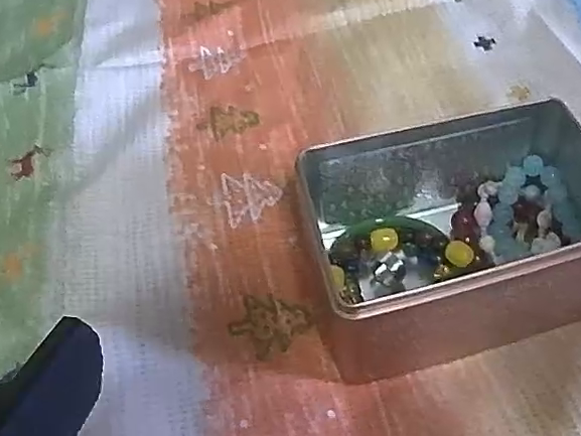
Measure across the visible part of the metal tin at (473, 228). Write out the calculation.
Physical size ≈ 10.8 cm
Edges: (450, 121), (498, 346)
Size in the image = sqrt((498 - 450)^2 + (346 - 121)^2) = 230 px
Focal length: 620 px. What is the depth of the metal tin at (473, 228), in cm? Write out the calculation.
Depth = focal length * physical size / size in the image = 620 * 10.8 / 230 = 29.1 cm
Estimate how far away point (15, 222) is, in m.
0.325
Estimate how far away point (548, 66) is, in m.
0.405
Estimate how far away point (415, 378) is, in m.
0.264
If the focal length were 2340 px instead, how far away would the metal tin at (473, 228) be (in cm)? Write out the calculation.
Depth = focal length * physical size / size in the image = 2340 * 10.8 / 230 = 109.9 cm
